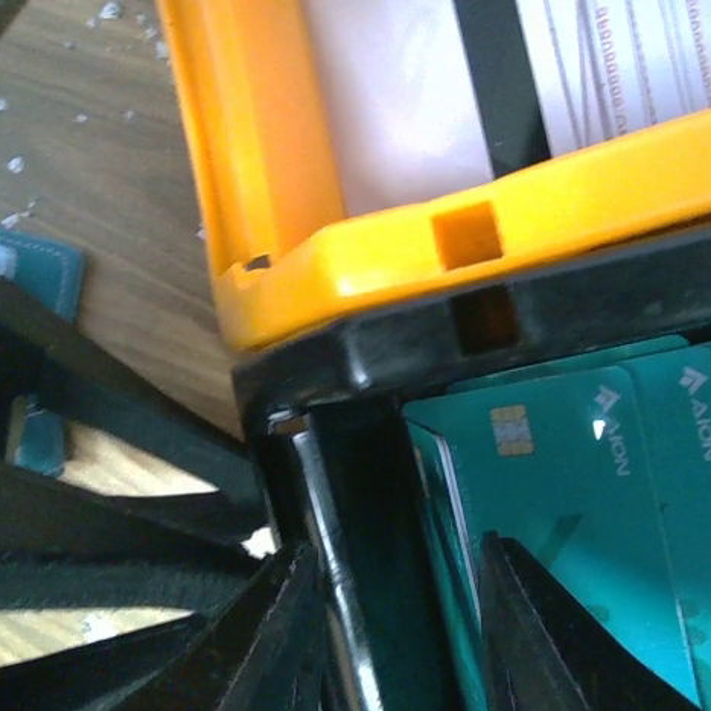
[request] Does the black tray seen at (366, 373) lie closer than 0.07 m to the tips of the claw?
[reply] Yep
